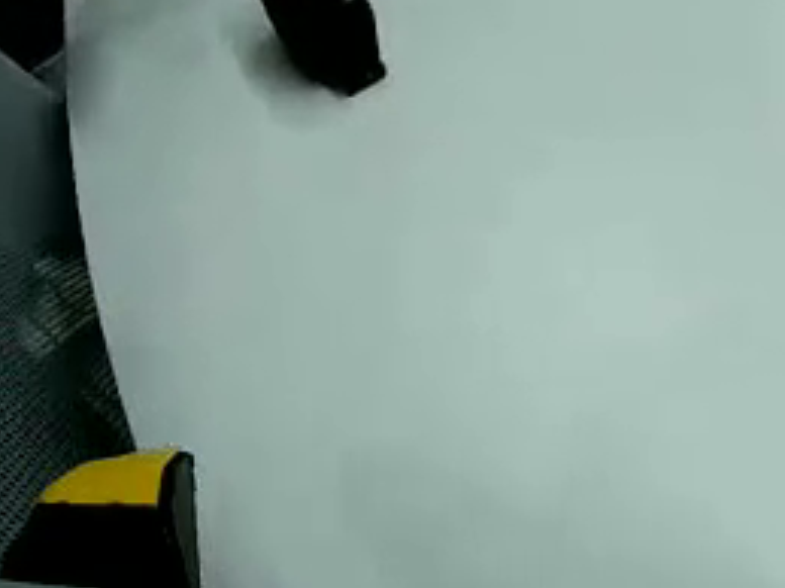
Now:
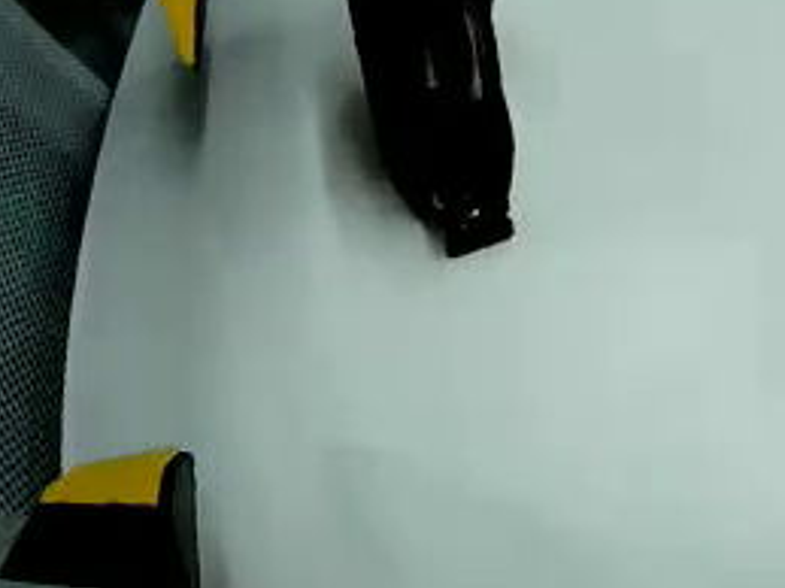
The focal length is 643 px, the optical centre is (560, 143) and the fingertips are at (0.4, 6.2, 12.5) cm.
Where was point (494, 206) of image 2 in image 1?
[370, 56]
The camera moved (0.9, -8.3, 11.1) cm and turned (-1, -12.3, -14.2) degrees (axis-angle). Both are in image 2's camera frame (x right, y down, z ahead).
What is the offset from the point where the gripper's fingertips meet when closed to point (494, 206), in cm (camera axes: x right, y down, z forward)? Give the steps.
Match in image 1: (370, 56)
Lens distortion: small
With the camera's turn undone = (370, 56) rotated by (1, 12.3, 14.2) degrees = (539, 22)
Disparity in y = 22 - 206 = -184 px
Pixels from centre = 22 - 143 = -121 px
Depth = (focal length * move down - pixels from centre * move ahead) / disparity = (643 * (-8.3) - (-121) * 11.1) / (-184) = (-5336.9 - (-1343.1)) / (-184) = -3993.8 / (-184) = 21.7 cm
Right of the camera = (x - centre x) * depth / focal length = (494 - 560) * 21.7 / 643 = -2.2 cm
Down from the camera = (y - centre y) * depth / focal length = (206 - 143) * 21.7 / 643 = 2.1 cm
From the fingertips = (right, down, depth) - fingertips = (-2.2, 2.1, 21.7) - (0.4, 6.2, 12.5) = (-2.6, -4.1, 9.2) cm
Between the fingers? no
